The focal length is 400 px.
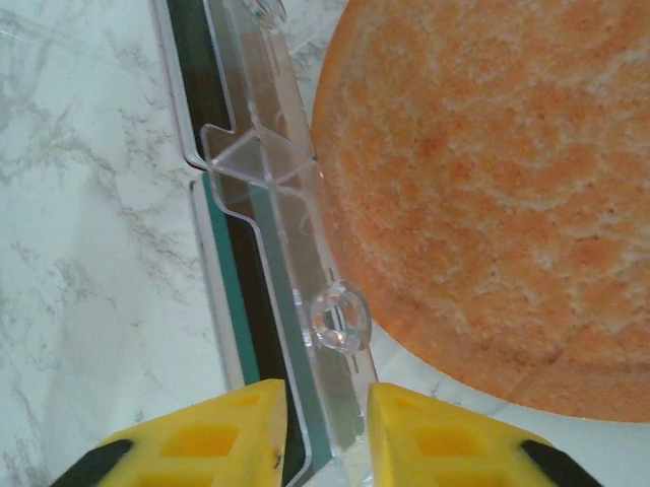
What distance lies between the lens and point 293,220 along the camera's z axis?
127mm

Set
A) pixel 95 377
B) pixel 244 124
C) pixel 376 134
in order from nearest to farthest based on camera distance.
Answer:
pixel 244 124, pixel 376 134, pixel 95 377

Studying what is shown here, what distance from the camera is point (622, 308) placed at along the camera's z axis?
0.415 feet

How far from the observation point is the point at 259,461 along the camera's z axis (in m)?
0.061

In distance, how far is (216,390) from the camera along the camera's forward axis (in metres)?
0.254

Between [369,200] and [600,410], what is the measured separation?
116 mm

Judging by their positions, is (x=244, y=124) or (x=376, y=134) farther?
(x=376, y=134)

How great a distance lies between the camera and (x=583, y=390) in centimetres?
13.2

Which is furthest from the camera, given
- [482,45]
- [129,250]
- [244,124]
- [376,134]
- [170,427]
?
[129,250]

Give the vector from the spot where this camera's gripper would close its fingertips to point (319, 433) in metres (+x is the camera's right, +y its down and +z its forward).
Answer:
(-0.002, 0.014, 0.014)

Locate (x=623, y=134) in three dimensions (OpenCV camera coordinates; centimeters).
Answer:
(9.6, -3.6, 12.8)

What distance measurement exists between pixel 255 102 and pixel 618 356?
0.144 m

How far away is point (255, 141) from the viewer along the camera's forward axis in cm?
12.5

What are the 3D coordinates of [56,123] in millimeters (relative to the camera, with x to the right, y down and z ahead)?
(-283, -131, 418)

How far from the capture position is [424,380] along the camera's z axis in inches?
6.80

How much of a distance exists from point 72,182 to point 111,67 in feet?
0.393

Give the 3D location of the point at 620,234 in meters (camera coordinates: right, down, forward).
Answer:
(0.095, -0.004, 0.128)

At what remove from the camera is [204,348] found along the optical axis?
0.262 metres

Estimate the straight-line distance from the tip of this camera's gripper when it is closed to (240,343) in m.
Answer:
0.030

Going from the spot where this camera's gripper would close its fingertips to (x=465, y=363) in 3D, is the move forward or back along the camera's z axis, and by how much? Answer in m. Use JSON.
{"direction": "forward", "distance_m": 0.063}

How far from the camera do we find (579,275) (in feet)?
0.439

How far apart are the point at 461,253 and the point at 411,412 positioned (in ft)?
0.319

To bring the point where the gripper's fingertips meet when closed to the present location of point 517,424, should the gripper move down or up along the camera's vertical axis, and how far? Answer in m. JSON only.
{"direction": "down", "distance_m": 0.031}

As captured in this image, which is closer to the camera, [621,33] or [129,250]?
[621,33]

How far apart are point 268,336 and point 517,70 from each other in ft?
0.428

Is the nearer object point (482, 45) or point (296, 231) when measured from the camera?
point (296, 231)

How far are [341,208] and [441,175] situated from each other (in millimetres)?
51
